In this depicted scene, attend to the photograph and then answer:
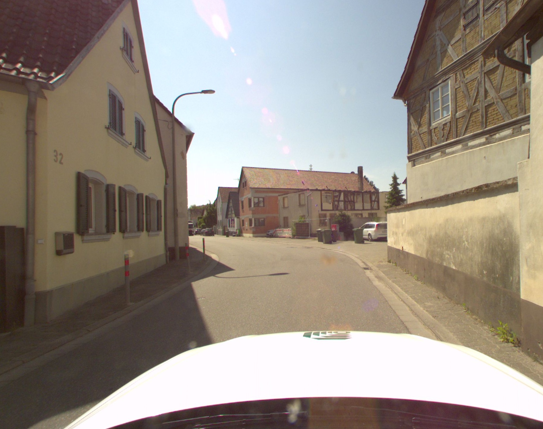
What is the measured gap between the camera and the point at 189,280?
882 centimetres

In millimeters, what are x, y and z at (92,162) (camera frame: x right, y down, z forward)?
(-3810, -1119, 7231)

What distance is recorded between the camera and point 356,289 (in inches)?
250

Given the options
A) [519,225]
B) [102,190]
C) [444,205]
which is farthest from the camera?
[102,190]

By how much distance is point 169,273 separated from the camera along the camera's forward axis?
33.3 ft

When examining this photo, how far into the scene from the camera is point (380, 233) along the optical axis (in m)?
20.7

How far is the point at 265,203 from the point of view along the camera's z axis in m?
42.9

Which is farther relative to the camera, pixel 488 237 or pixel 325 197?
pixel 325 197

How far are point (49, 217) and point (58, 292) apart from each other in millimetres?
1311

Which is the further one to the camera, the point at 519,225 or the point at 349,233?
the point at 349,233

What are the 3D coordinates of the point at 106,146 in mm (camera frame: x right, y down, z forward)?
(-3915, -1626, 7996)

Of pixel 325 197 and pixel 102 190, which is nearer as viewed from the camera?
pixel 102 190

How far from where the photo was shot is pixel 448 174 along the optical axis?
8.35 metres

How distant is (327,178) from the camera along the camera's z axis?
160ft

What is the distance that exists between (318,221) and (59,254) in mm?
27583

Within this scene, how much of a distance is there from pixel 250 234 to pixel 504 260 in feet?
133

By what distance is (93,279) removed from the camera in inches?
280

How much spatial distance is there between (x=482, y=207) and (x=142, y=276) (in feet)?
30.9

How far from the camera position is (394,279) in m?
7.07

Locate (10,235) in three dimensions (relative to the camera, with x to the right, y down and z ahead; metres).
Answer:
(-3.91, 0.33, 5.27)

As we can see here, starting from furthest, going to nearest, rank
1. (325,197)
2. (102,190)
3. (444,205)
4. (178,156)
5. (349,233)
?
(325,197) > (349,233) > (178,156) > (102,190) > (444,205)

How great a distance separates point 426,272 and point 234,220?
47.4 metres

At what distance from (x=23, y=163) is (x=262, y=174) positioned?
40.5 meters
